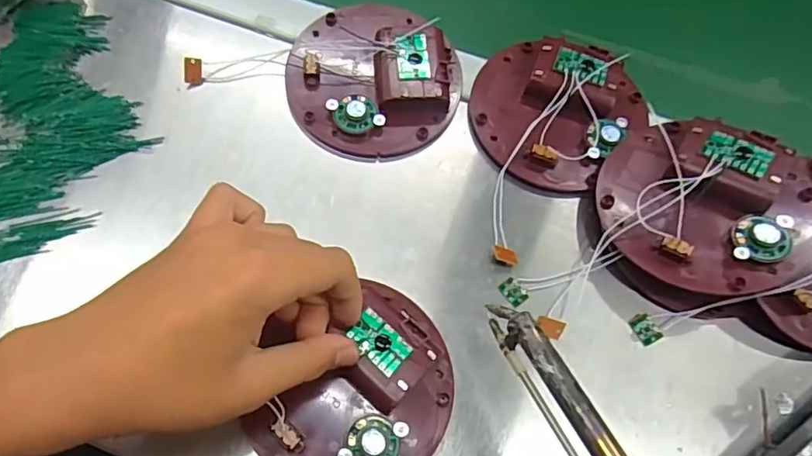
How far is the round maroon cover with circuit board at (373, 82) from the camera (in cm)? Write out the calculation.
Endpoints: (284, 77), (462, 77)
Actual size ~ 12.4 cm
Size in pixels = 462 - 284 = 178 px
Focal length ~ 550 px
Depth = focal length * actual size / size in pixels = 550 * 12.4 / 178 = 38.3 cm
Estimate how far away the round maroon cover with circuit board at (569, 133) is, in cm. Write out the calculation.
Endpoints: (467, 115), (649, 115)
Actual size ~ 12.4 cm
Size in pixels = 649 - 467 = 182 px
Depth = focal length * actual size / size in pixels = 550 * 12.4 / 182 = 37.5 cm
